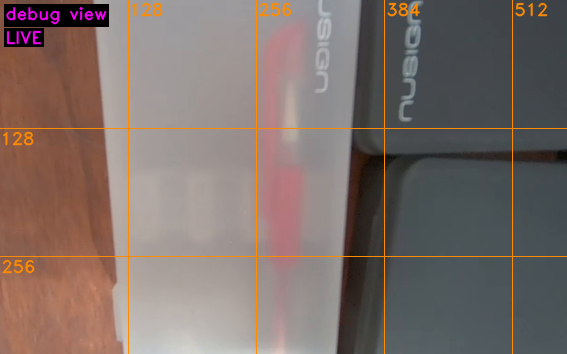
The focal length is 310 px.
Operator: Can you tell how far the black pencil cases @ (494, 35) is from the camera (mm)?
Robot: 99
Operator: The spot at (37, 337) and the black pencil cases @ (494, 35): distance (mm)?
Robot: 177
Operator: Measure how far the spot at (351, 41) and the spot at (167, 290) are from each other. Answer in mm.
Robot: 88
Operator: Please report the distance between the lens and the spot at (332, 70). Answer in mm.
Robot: 96
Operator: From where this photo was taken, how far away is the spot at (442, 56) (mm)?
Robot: 97
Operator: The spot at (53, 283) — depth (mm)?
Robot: 101
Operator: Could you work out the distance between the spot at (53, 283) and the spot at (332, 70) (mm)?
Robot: 120
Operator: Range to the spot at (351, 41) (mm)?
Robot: 96
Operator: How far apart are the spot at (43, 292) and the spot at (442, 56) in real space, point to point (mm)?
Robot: 150
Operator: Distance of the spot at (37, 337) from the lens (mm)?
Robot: 103
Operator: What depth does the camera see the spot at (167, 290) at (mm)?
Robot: 92
